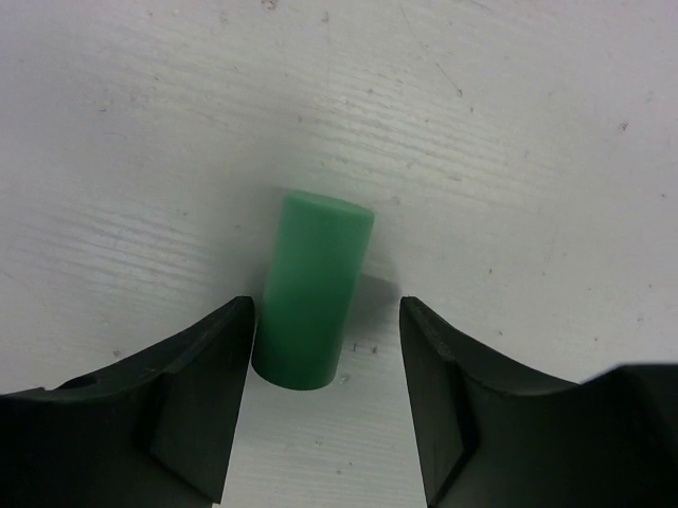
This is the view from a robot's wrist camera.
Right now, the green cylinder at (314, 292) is 2.6 centimeters from the gripper tips.
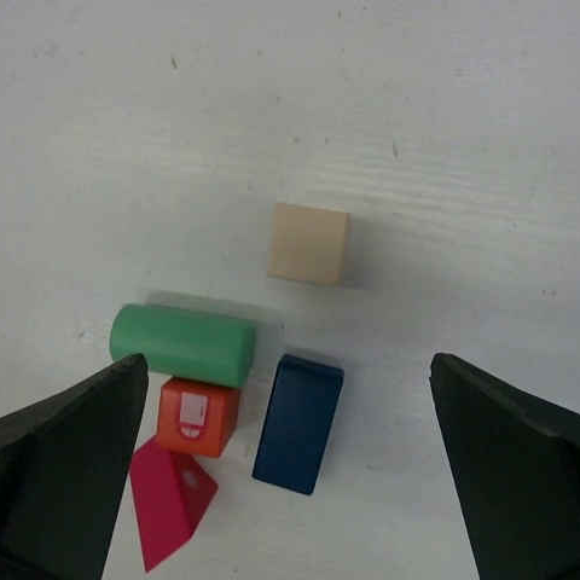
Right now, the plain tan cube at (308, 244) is 5.6 centimeters from the gripper tips.
